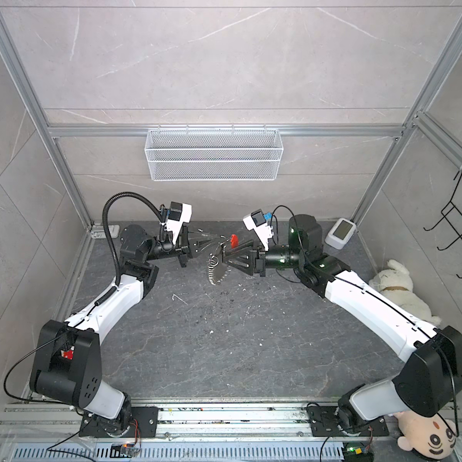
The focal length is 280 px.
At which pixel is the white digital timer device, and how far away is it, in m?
(338, 237), 1.127 m
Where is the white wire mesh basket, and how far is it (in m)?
(169, 158), 0.963 m
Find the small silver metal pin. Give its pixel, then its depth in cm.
(174, 295), 100.2 cm
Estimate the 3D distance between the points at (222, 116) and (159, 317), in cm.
69.9
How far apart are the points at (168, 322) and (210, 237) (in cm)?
42.1
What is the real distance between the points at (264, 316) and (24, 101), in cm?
101.2
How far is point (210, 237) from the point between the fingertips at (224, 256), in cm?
7.6
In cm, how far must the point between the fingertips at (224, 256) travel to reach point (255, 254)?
9.2
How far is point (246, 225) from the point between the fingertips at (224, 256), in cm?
10.4
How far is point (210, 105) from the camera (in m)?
0.891
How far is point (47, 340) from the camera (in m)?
0.446
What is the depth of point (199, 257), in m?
0.681
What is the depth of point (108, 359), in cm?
85.9
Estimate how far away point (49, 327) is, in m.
0.454
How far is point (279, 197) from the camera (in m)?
1.179
